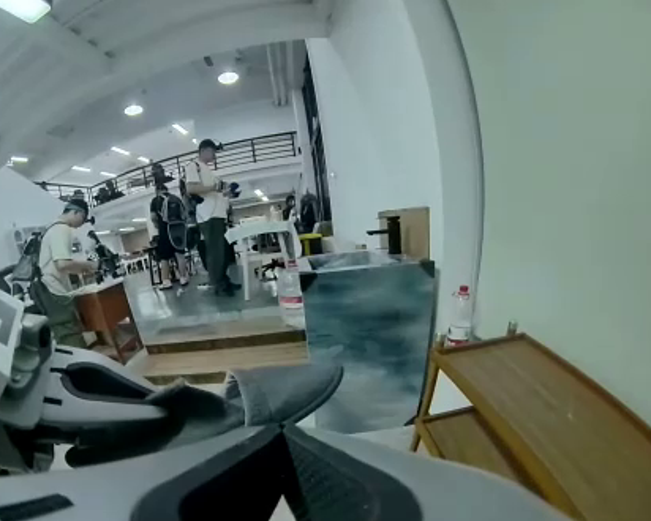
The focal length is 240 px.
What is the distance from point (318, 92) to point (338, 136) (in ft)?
3.630

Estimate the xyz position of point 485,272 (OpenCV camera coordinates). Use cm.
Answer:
(62.7, 2.5, 87.4)

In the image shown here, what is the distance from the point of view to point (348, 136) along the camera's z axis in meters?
2.014

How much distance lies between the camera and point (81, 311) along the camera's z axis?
4.795 ft

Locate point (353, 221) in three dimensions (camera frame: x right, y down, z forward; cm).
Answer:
(25.5, -35.7, 224.2)

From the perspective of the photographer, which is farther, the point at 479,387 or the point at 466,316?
the point at 466,316

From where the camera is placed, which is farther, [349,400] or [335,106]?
[335,106]

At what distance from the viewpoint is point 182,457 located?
0.048m

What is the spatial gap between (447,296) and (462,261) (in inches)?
5.74

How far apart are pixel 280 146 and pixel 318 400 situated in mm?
7758

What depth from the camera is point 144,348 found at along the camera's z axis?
173.1cm

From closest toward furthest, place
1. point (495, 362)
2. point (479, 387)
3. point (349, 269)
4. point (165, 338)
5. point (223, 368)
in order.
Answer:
point (479, 387), point (495, 362), point (349, 269), point (223, 368), point (165, 338)

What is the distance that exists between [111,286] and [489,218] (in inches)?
106.61

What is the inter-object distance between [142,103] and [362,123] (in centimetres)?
677.0

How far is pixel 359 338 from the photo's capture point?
2.992ft

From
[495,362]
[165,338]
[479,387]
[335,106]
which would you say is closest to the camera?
[479,387]

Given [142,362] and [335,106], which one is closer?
[142,362]

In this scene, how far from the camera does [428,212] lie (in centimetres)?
97.4

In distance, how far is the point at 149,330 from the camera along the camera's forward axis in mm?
1872

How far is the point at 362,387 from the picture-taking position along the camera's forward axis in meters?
0.954

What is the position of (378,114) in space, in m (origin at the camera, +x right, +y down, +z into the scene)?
(0.319, -0.846, 1.332)

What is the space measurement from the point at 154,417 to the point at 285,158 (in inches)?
300.02

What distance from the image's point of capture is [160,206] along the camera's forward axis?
3134 mm
